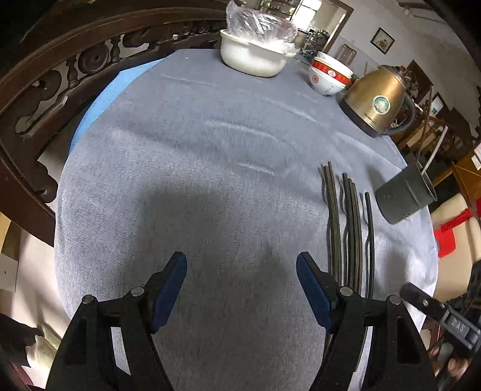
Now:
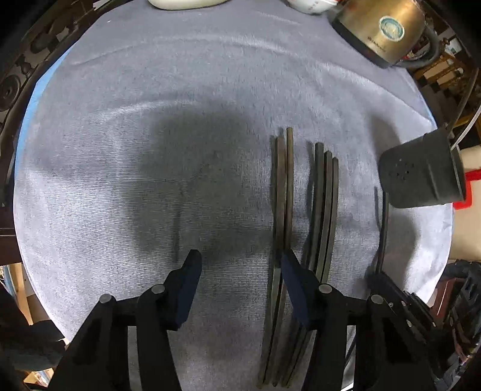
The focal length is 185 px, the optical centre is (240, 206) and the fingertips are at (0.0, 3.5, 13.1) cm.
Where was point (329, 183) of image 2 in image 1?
[353, 198]
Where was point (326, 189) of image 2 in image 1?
[352, 202]
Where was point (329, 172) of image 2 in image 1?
[352, 190]
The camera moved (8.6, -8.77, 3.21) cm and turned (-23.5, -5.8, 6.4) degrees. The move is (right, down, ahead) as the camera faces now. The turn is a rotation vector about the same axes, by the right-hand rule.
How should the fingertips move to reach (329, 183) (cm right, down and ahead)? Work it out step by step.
In image 1: (353, 198)
Lens distortion: noticeable, but triangulation still works here
With the camera's turn undone = (353, 198) rotated by (23.5, 5.8, -6.4) degrees = (392, 94)
Parallax in y = 94 − 183 = -89 px
Pixels from centre = 94 − 206 = -112 px
Depth = (focal length × move down − pixels from centre × move ahead) / parallax = (185 × (-8.77) − (-112) × 3.21) / (-89) = (-1622.45 − (-359.52)) / (-89) = -1262.93 / (-89) = 14.2 cm
Right of the camera ≈ 7.5 cm
Down from the camera ≈ -1.9 cm
From the fingertips = (right, down, depth) − fingertips = (7.5, -1.9, 14.2) − (0.0, 3.5, 13.1) = (7.5, -5.4, 1.1) cm
Is that point where the fingertips would close? no
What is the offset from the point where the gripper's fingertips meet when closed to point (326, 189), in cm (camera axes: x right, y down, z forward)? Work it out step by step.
In image 1: (352, 202)
Lens distortion: noticeable, but triangulation still works here
With the camera's turn undone = (352, 202) rotated by (23.5, 5.8, -6.4) degrees = (390, 100)
Parallax in y = 100 − 189 = -89 px
Pixels from centre = 100 − 206 = -106 px
Depth = (focal length × move down − pixels from centre × move ahead) / parallax = (185 × (-8.77) − (-106) × 3.21) / (-89) = (-1622.45 − (-340.26)) / (-89) = -1282.19 / (-89) = 14.4 cm
Right of the camera ≈ 7.3 cm
Down from the camera ≈ -1.4 cm
From the fingertips = (right, down, depth) − fingertips = (7.3, -1.4, 14.4) − (0.0, 3.5, 13.1) = (7.3, -4.9, 1.3) cm
Is that point where the fingertips would close? no
